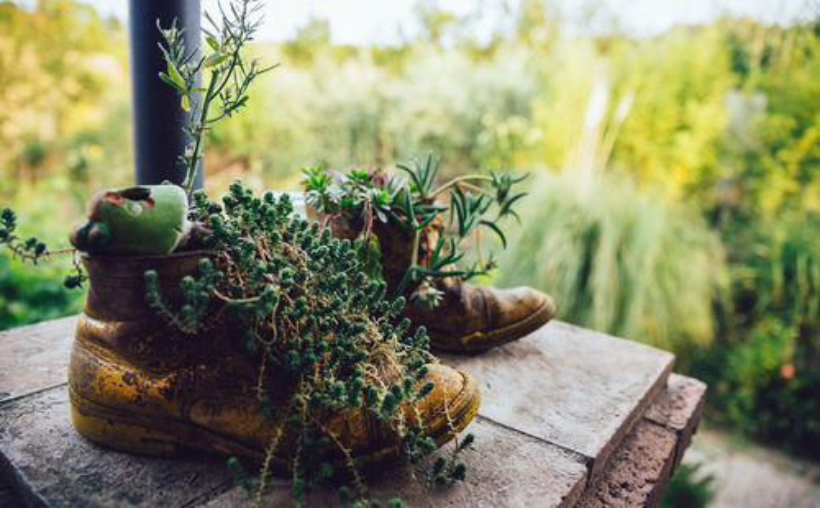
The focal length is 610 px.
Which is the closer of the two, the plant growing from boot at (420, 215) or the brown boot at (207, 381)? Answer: The brown boot.
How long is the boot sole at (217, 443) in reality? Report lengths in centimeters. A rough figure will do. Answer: 28 cm.
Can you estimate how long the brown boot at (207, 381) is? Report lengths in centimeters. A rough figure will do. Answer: 26 cm.
